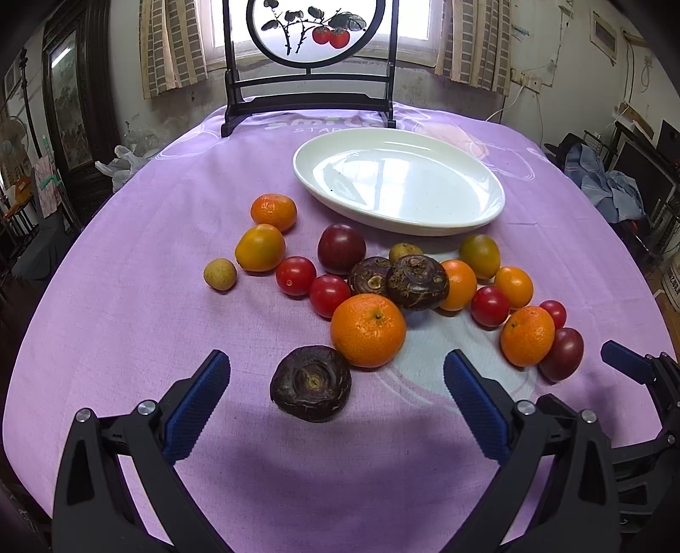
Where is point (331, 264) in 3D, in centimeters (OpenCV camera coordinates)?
(-0.3, -1.2, 19.7)

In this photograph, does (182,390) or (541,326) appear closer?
(182,390)

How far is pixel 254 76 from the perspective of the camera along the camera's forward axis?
860 millimetres

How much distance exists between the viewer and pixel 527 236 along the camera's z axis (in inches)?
10.01

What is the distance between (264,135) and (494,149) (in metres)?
0.453

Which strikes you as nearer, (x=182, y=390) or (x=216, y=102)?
(x=182, y=390)

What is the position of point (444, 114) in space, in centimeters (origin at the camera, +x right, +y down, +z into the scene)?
(27.7, -42.4, 52.8)

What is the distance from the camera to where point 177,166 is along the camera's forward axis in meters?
0.340

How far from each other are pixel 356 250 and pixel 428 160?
9.57 inches

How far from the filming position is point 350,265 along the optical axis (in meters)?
0.197

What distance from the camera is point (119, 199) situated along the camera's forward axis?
285mm

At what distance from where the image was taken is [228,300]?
192mm

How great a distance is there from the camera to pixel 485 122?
0.537 m

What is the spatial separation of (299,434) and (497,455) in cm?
11.0

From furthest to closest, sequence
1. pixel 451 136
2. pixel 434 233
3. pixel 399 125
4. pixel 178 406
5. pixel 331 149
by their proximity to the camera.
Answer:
pixel 399 125, pixel 451 136, pixel 331 149, pixel 434 233, pixel 178 406

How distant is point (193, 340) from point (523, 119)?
1.495 meters

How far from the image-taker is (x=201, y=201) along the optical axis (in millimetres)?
277
